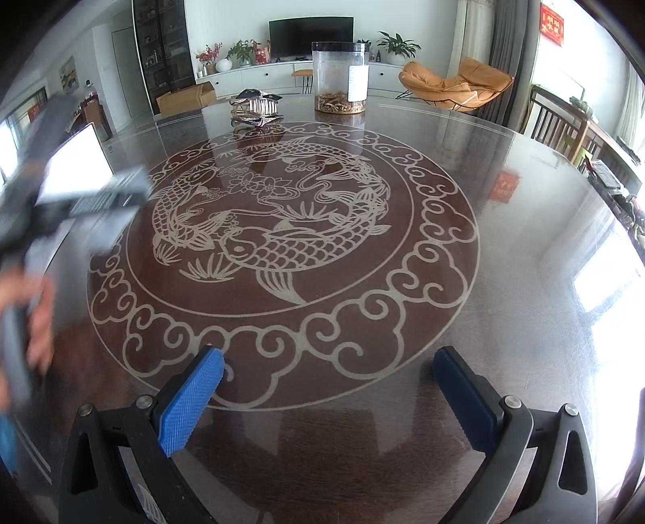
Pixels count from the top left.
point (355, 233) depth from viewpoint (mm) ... 166
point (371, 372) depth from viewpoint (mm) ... 113
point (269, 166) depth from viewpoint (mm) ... 223
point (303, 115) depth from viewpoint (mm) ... 318
